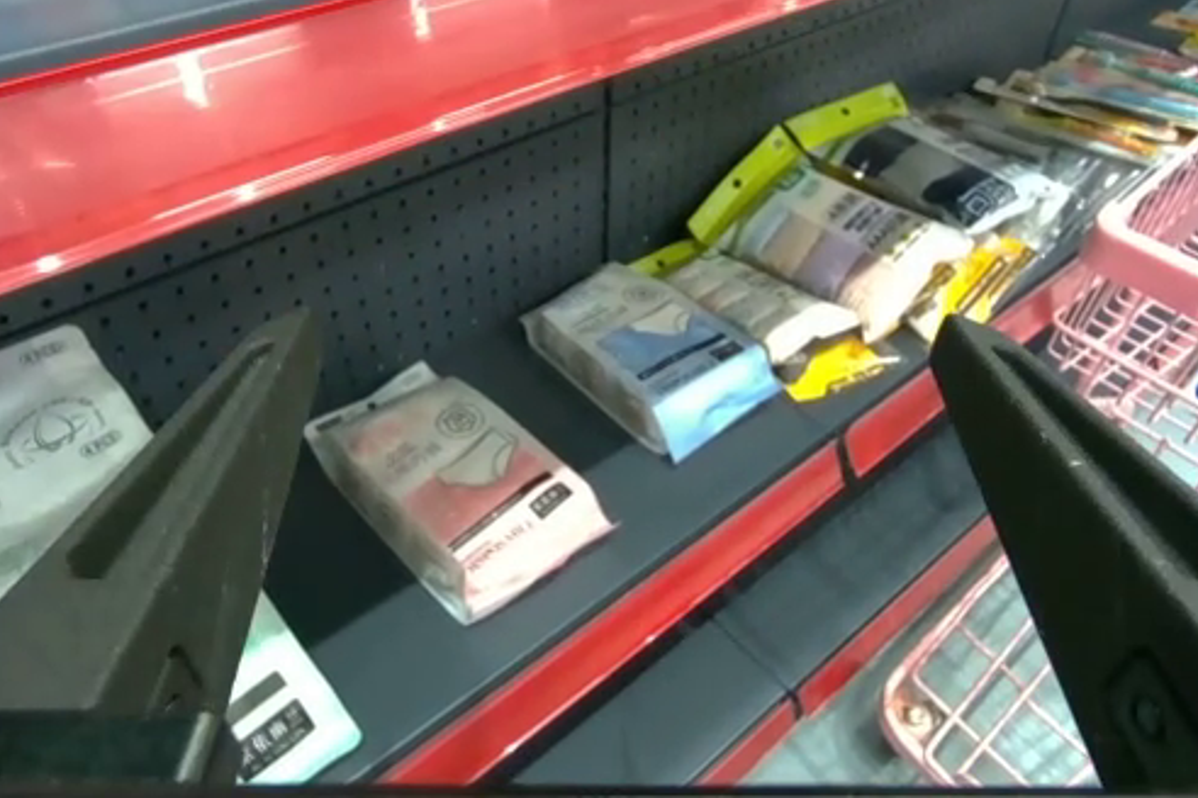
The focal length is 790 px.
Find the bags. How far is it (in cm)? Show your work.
Location: (463, 495)
Endpoints: (386, 541), (521, 425)
Size in pixels = sqrt((521 - 386)^2 + (541 - 425)^2) = 178 px
True size ≈ 12.0 cm
Distance from the camera = focal length * true size / size in pixels = 790 * 12.0 / 178 = 53.3 cm
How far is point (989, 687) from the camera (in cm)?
93.3
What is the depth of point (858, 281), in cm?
66.5
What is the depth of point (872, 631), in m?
0.902
